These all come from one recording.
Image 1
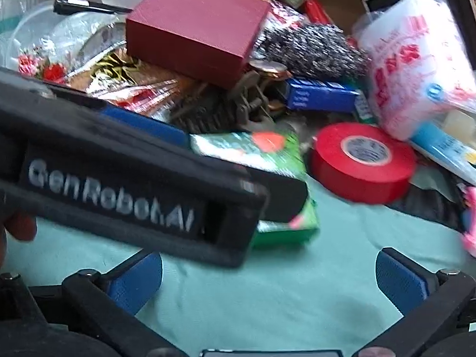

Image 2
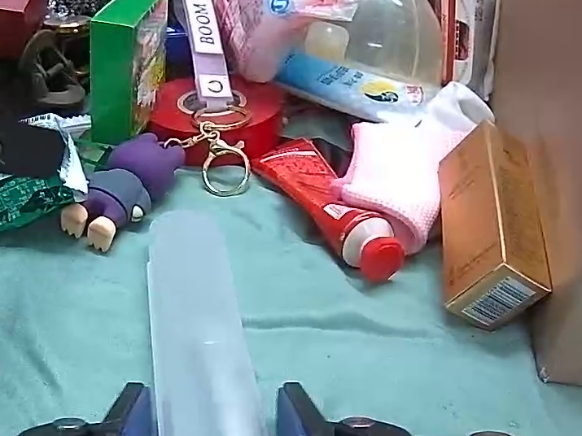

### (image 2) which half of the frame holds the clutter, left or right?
Left

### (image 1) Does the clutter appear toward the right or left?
Right

